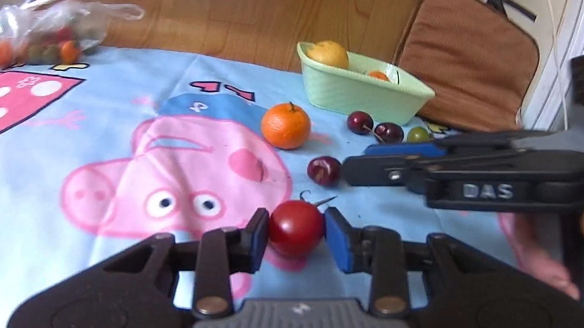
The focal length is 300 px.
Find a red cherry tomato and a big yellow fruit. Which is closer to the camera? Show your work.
Red cherry tomato: pixel (296, 225), depth ~ 14.4 cm
Big yellow fruit: pixel (328, 52), depth ~ 40.5 cm
Compare the depths: 14.4 < 40.5
Closer: red cherry tomato
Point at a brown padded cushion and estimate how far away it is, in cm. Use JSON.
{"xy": [478, 61], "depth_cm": 51.5}
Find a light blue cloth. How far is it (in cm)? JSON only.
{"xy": [56, 213], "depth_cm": 13.1}
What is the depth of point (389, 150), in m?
0.203
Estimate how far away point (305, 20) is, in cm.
47.7
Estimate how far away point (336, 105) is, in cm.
35.0
